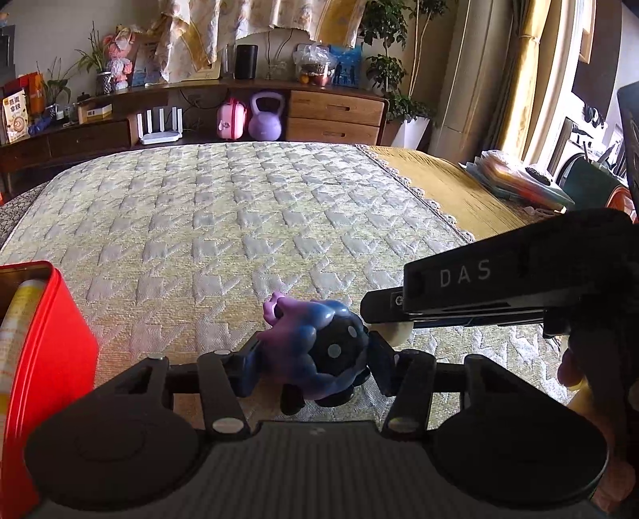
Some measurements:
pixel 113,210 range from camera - 0.260 m.
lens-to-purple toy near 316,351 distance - 0.118 m.
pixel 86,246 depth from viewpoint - 0.211 m.
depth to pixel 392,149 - 0.518 m.
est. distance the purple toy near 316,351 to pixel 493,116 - 1.816 m.
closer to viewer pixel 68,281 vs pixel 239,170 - Pixel 68,281.
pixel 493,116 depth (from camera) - 1.336 m.
